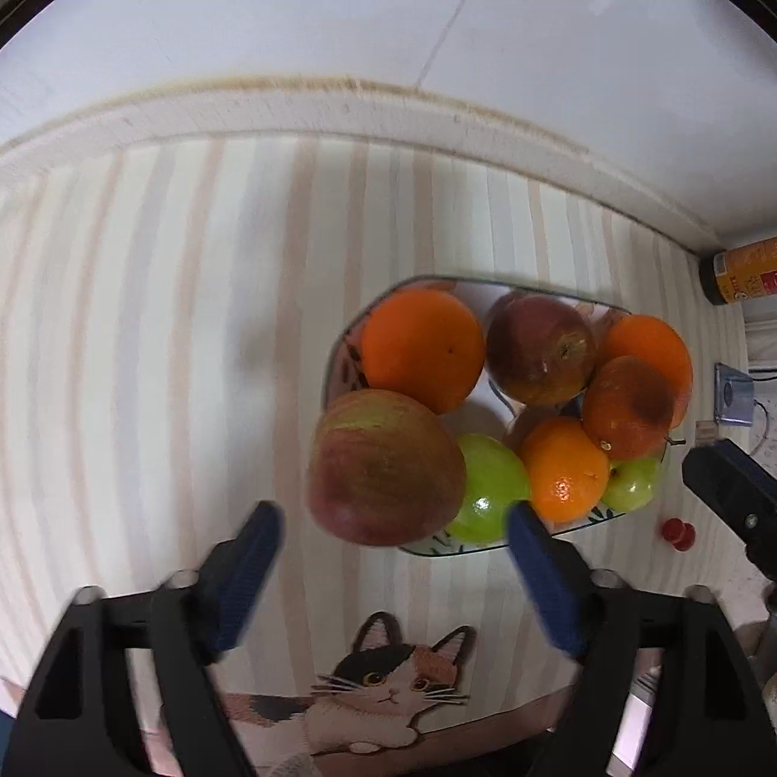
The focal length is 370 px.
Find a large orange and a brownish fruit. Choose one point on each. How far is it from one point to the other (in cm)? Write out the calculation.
Large orange: at (424, 343), depth ≈ 15.7 cm
Brownish fruit: at (387, 470), depth ≈ 12.2 cm
Gap across the image ≈ 5.1 cm
Depth gap = 15.7 − 12.2 = 3.5 cm
Total distance = √(gap across the image² + depth gap²) = √(5.1² + 3.5²) = 6.2 cm
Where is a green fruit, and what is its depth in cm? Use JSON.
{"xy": [496, 481], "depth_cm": 17.0}
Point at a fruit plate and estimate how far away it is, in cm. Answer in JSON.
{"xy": [486, 411], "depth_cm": 22.3}
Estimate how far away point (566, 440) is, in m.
0.189
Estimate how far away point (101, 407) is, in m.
0.170
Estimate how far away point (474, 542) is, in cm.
18.2
